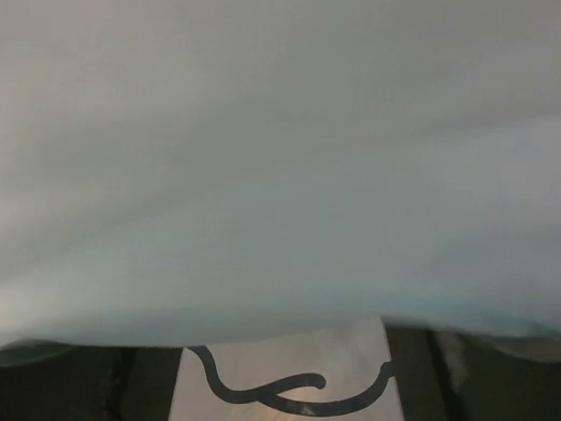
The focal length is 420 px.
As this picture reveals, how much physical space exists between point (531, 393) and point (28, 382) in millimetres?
67

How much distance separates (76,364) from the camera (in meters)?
0.07

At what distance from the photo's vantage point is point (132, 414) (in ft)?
0.30

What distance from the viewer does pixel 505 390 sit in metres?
0.06

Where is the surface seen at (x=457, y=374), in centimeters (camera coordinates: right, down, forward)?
(3.3, 3.1, 7.8)

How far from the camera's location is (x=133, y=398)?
9.1cm

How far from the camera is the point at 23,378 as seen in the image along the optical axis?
56 mm

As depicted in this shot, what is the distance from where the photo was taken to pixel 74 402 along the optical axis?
0.07 m

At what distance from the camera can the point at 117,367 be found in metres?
0.08

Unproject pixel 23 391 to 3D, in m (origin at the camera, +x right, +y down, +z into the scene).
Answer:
(-0.034, 0.024, 0.055)

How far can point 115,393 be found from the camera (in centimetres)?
8.3

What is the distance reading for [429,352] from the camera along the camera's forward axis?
93 mm

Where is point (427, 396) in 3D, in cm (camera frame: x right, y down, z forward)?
(3.3, 4.2, 9.4)
